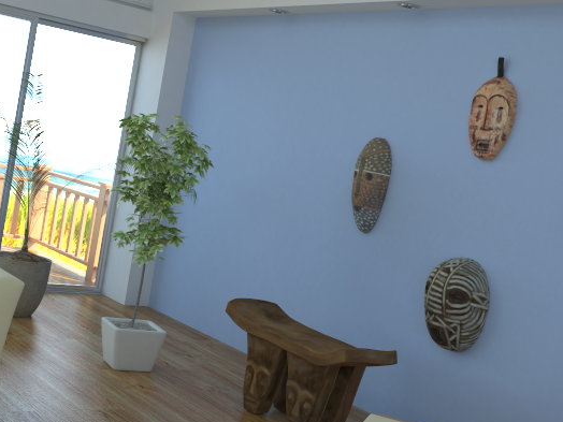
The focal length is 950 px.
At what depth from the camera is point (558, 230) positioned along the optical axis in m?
4.32

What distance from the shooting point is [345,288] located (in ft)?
17.8

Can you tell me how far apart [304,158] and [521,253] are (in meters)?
1.78

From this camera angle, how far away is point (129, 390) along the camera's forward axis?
4.80 m

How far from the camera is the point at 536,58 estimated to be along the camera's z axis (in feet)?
14.8

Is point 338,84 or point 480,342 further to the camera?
point 338,84

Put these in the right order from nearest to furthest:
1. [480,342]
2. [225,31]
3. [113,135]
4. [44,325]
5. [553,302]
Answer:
[553,302] < [480,342] < [44,325] < [225,31] < [113,135]

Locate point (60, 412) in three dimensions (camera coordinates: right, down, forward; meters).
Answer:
(-0.98, 0.89, 4.24)

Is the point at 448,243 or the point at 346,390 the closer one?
the point at 346,390

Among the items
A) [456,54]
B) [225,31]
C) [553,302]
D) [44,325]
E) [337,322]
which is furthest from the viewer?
[225,31]

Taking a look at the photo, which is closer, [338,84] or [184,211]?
[338,84]

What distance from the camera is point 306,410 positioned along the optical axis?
4443 millimetres

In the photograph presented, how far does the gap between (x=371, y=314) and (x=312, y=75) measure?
1568mm

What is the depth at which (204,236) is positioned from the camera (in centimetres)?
667

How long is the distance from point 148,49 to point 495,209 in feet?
11.5

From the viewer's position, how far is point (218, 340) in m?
6.38

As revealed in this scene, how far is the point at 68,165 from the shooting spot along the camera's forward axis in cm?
711

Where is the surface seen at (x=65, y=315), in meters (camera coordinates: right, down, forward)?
(-1.44, 0.69, 6.35)

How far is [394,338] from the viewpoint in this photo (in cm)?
508

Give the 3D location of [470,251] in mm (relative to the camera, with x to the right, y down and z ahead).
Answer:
(929, 200, 4721)

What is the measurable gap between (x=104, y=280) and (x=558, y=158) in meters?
4.08

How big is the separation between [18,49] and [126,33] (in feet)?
2.76

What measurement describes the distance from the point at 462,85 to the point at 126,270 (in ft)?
10.7
